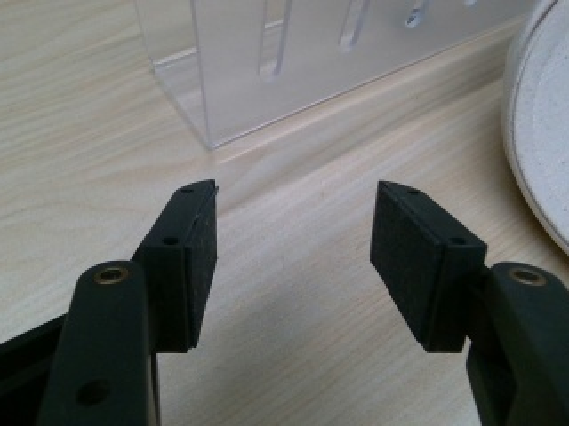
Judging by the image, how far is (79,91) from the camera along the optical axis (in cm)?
17.7

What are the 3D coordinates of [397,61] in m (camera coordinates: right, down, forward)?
(0.056, -0.076, 0.194)

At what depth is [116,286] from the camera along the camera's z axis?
0.068 meters

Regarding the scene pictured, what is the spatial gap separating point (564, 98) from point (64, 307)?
0.200m

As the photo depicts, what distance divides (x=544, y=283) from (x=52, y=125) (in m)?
0.184

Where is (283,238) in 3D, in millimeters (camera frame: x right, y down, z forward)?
(0, 10, 145)

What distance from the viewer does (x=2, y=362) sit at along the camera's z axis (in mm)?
62

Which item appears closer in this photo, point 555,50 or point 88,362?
point 88,362

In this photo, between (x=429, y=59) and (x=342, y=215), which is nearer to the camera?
(x=342, y=215)

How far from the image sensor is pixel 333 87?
0.180 meters

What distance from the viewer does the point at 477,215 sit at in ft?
0.521

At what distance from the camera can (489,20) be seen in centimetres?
21.8

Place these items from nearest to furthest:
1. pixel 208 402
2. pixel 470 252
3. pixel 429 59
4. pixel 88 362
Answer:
pixel 88 362, pixel 470 252, pixel 208 402, pixel 429 59

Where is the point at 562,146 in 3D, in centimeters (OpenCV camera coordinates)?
(10.8, -2.6, 15.2)

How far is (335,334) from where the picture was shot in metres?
0.128

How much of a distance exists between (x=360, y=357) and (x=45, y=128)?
15.9cm

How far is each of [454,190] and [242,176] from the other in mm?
89

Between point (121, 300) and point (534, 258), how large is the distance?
0.150 meters

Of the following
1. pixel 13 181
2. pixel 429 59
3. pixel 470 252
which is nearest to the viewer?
pixel 470 252

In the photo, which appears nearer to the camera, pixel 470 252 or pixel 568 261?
pixel 470 252

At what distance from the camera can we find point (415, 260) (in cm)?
8.6

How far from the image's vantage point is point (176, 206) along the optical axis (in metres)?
0.091

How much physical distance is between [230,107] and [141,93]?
58mm
